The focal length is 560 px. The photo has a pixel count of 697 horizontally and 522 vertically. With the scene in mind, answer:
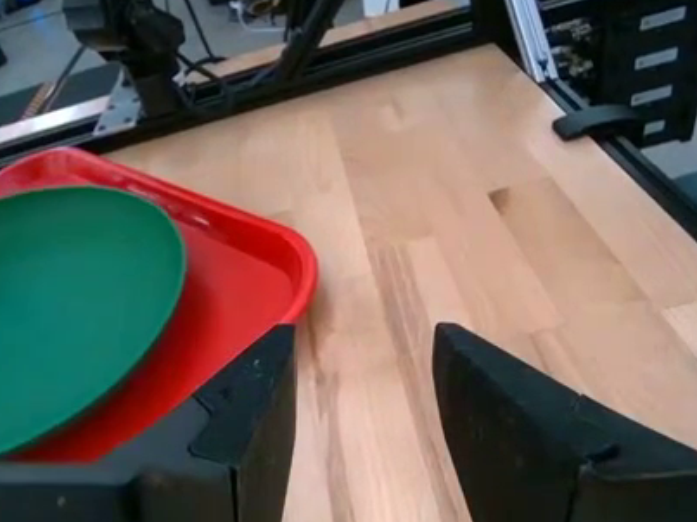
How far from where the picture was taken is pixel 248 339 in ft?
1.14

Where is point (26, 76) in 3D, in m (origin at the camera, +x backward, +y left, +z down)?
(-3.789, 2.279, -1.305)

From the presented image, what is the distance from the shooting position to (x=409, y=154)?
47.0cm

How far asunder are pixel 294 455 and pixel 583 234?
0.725 ft

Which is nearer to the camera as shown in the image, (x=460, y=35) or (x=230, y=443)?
(x=230, y=443)

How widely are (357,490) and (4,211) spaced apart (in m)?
0.37

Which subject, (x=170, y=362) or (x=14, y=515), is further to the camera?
(x=170, y=362)

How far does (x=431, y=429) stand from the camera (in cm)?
28.0

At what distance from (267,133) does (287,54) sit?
9.4 centimetres

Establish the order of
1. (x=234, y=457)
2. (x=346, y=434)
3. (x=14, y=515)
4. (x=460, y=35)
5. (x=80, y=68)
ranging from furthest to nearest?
(x=80, y=68) → (x=460, y=35) → (x=346, y=434) → (x=234, y=457) → (x=14, y=515)

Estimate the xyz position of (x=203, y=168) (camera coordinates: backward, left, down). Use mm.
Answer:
(-529, 140, -89)

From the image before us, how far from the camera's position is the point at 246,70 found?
63.5 centimetres

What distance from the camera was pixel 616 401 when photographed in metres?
0.27

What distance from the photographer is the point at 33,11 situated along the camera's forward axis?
202.56 inches

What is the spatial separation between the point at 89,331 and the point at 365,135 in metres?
0.28

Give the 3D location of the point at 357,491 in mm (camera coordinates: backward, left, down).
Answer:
(-263, -4, 108)

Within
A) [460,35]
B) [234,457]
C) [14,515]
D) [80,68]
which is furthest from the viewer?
[80,68]

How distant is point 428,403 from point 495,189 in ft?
0.61

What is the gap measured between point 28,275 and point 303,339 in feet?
0.81

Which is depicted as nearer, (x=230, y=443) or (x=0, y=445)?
(x=230, y=443)

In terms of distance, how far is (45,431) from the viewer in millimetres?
281

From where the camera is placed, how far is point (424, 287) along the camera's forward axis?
353 millimetres

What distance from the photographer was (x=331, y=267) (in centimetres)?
38.5
